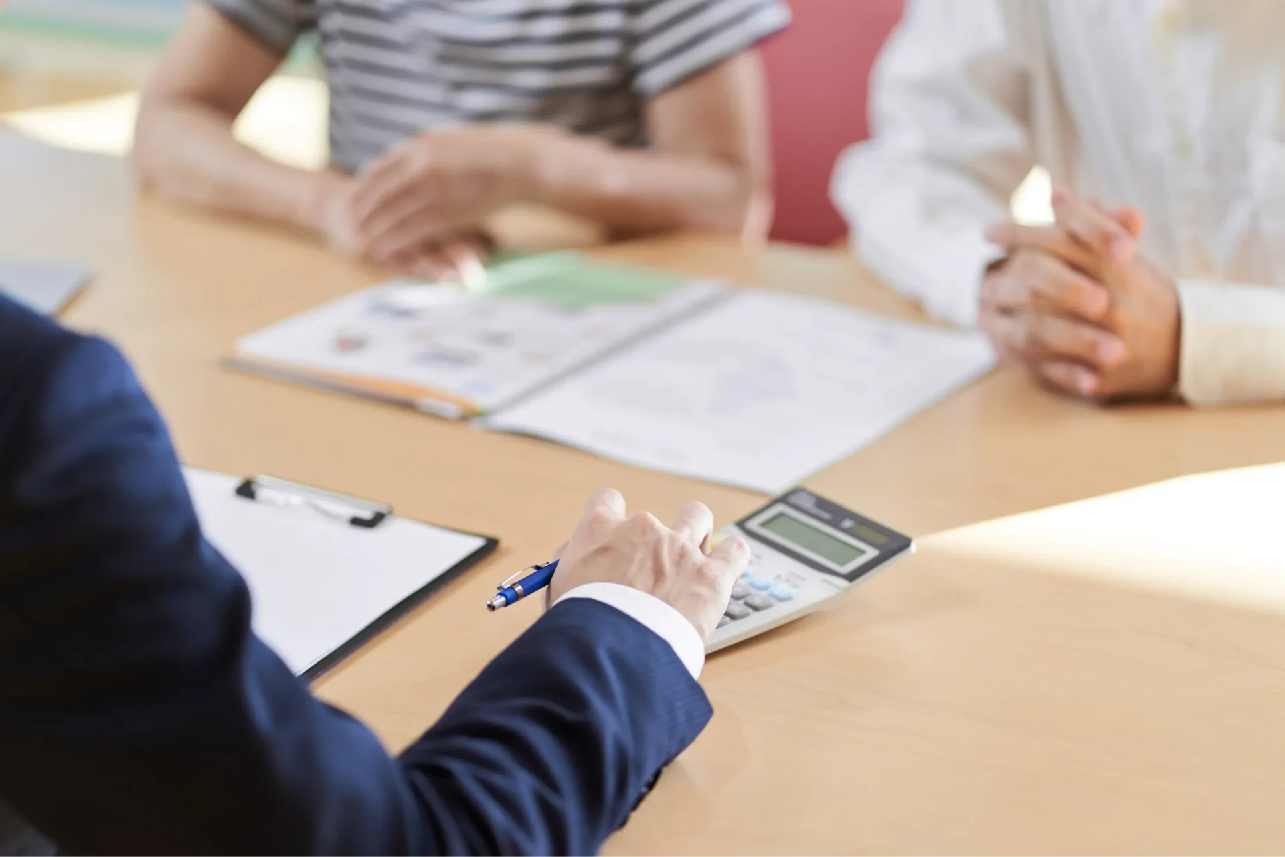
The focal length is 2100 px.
How long is the open brochure near (631, 364) from one end to the other? Answer: It's about 41.8 cm long.
In this image, which is closer: the printed page near (755, 391) or the calculator near (801, 560)? Answer: The calculator is nearer.
Which of the clipboard near (325, 563) or the white shirt cuff near (650, 618) is the shorter distance from the camera? Answer: The white shirt cuff is in front.
What's the depth to the open brochure near (631, 364)? Answer: Depth: 119.4 cm.
